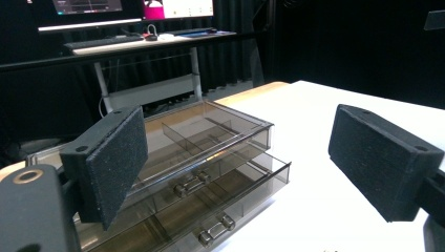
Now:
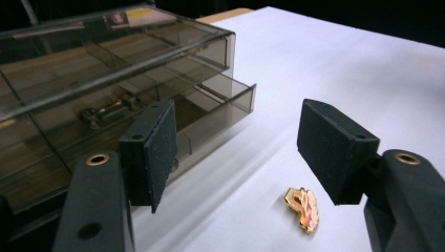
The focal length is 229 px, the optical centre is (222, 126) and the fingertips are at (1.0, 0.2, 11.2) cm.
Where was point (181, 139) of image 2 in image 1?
[237, 204]
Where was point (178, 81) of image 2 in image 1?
[232, 157]
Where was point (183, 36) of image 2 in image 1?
[235, 123]
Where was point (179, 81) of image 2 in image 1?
[233, 157]
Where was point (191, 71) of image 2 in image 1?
[241, 149]
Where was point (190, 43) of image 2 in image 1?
[243, 133]
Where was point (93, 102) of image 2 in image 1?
[181, 178]
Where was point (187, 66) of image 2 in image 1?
[240, 149]
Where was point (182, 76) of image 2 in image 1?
[235, 152]
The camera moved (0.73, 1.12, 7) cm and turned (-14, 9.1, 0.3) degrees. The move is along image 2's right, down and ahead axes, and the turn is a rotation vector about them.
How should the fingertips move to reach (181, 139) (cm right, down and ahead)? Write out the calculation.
Match in image 1: (237, 204)
Lens distortion: small
Without the rotation = (237, 204) rotated by (14, -9.1, -0.3) degrees = (201, 145)
Shift in x = 201 - 181 = 20 px
Pixels from centre = 201 - 222 = -21 px
Depth = (focal length * move right - pixels from centre * move ahead) / shift = (229 * 0.73 - (-21) * 7) / 20 = (167.17 - (-147)) / 20 = 314.17 / 20 = 15.7 cm
Right of the camera = (x - centre x) * depth / focal length = (181 - 222) * 15.7 / 229 = -2.8 cm
Down from the camera = (y - centre y) * depth / focal length = (139 - 126) * 15.7 / 229 = 0.9 cm
Offset = (right, down, depth) - fingertips = (-2.8, 0.9, 15.7) - (1.0, 0.2, 11.2) = (-3.8, 0.7, 4.5) cm
Would closing now pinch that exact spot? no
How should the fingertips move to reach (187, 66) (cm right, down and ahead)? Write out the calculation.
Match in image 1: (240, 149)
Lens distortion: small
Without the rotation = (240, 149) rotated by (14, -9.1, -0.3) degrees = (203, 93)
Shift in y = 93 - 66 = 27 px
Pixels from centre = 93 - 126 = -33 px
Depth = (focal length * move down - pixels from centre * move ahead) / shift = (229 * 1.12 - (-33) * 7) / 27 = (256.48 - (-231)) / 27 = 487.48 / 27 = 18.1 cm
Right of the camera = (x - centre x) * depth / focal length = (187 - 222) * 18.1 / 229 = -2.8 cm
Down from the camera = (y - centre y) * depth / focal length = (66 - 126) * 18.1 / 229 = -4.7 cm
Offset = (right, down, depth) - fingertips = (-2.8, -4.7, 18.1) - (1.0, 0.2, 11.2) = (-3.8, -4.9, 6.9) cm
Would closing now pinch that exact spot? no
